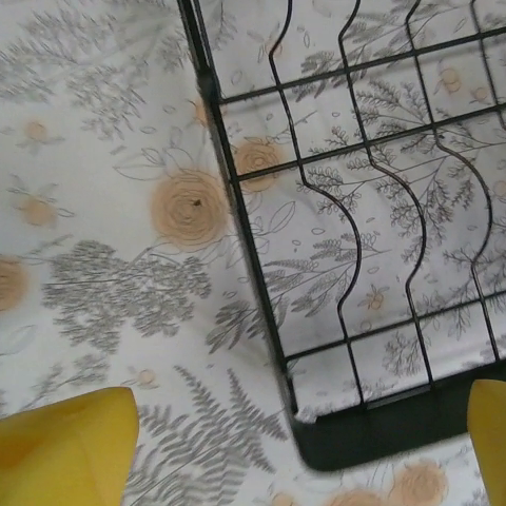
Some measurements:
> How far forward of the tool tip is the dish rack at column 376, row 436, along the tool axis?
5.1 centimetres
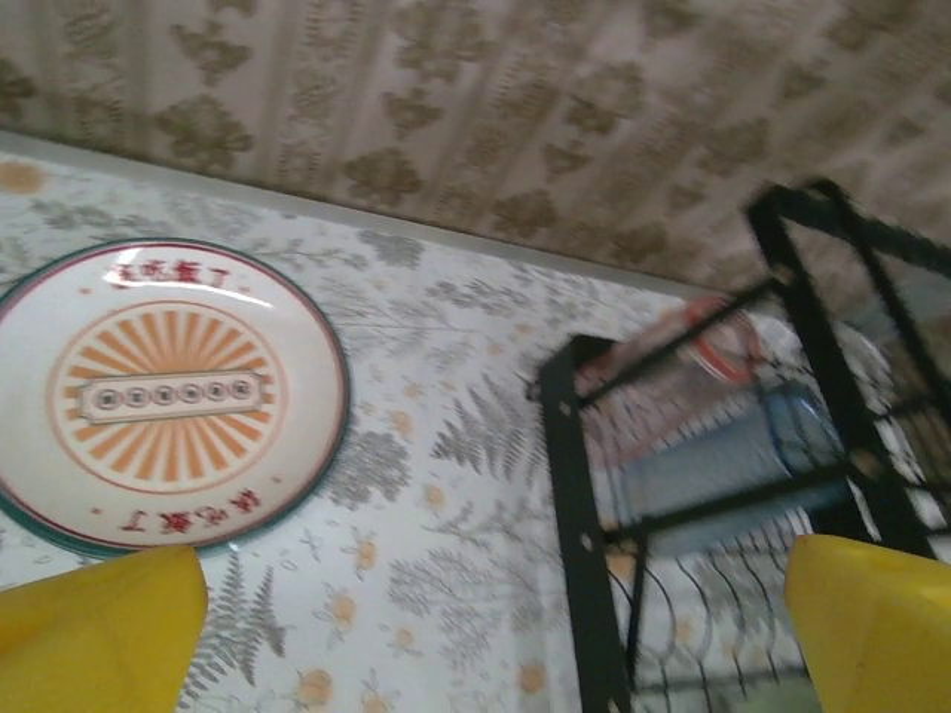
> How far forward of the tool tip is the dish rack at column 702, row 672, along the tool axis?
21.5 centimetres
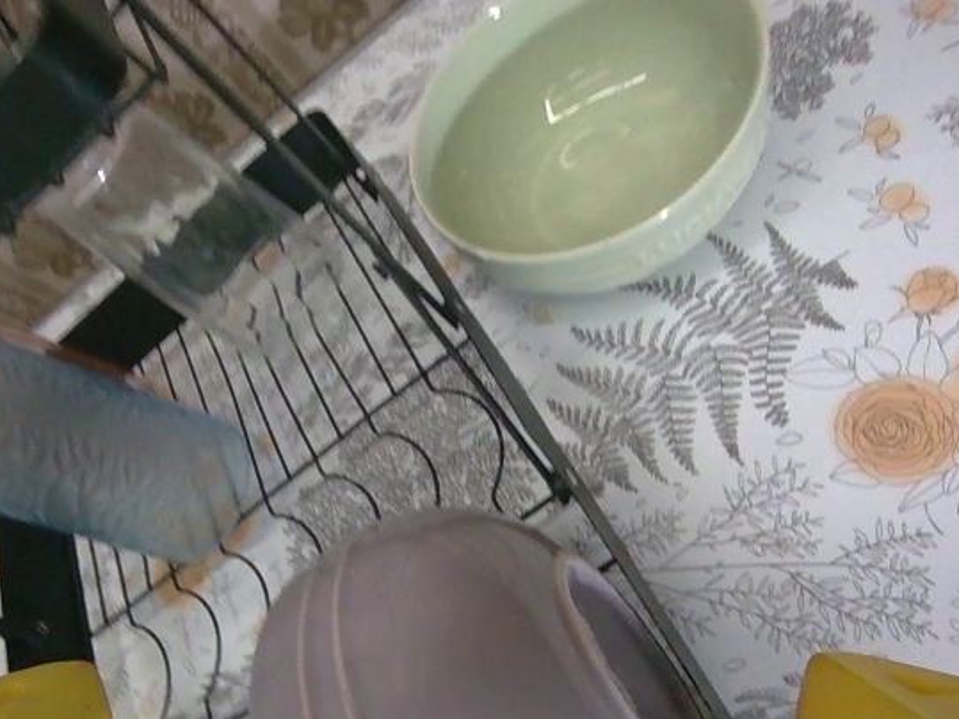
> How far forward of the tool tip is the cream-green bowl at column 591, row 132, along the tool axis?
32.6 centimetres
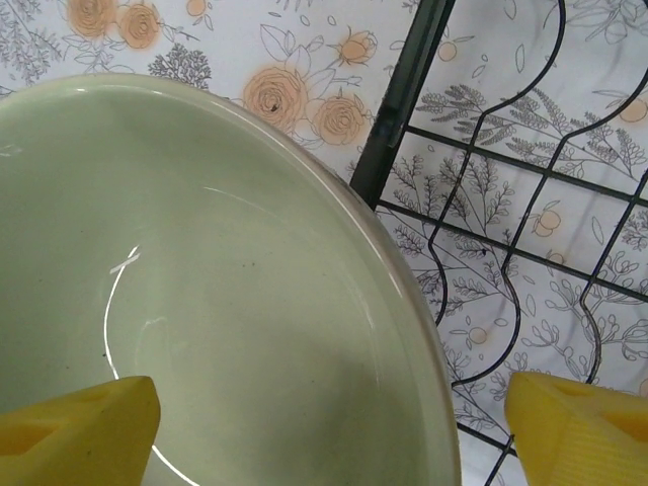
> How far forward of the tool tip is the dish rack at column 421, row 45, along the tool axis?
8.6 centimetres
